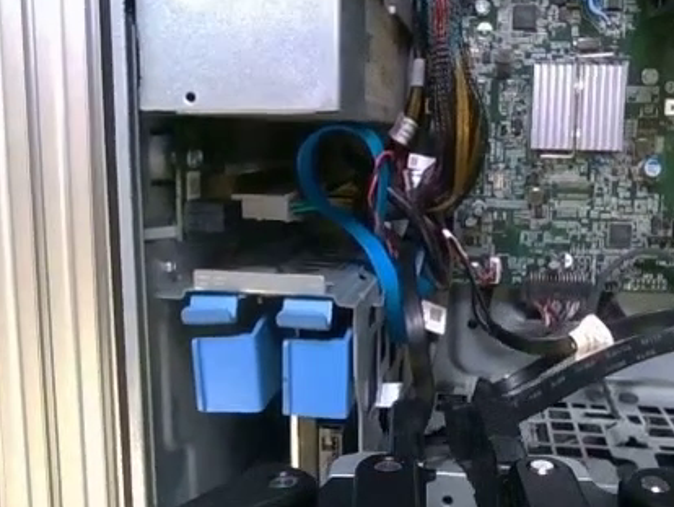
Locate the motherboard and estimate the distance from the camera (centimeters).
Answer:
(658, 74), 29.1 centimeters

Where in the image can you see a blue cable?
(368,246)

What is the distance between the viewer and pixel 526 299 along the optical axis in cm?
32.0

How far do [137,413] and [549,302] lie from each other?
0.202 metres

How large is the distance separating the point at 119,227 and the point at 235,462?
143mm

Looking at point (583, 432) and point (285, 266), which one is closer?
point (285, 266)

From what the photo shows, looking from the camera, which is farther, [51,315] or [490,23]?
[51,315]

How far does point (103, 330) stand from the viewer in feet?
1.337

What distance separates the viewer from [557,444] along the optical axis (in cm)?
28.9

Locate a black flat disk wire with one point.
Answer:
(642, 331)

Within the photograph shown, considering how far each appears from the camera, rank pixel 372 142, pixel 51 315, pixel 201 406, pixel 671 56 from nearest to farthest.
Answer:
pixel 201 406, pixel 372 142, pixel 671 56, pixel 51 315

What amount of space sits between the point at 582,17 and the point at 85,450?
1.261 ft

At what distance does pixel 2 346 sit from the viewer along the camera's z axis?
42.4 centimetres

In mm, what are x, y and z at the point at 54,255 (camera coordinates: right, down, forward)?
(-169, 1, 405)

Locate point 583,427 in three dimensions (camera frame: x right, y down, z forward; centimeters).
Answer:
(11.9, 8.4, 30.3)

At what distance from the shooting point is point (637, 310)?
0.317 metres

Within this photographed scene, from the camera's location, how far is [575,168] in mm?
308

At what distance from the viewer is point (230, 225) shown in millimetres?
230

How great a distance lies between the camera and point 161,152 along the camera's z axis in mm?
223
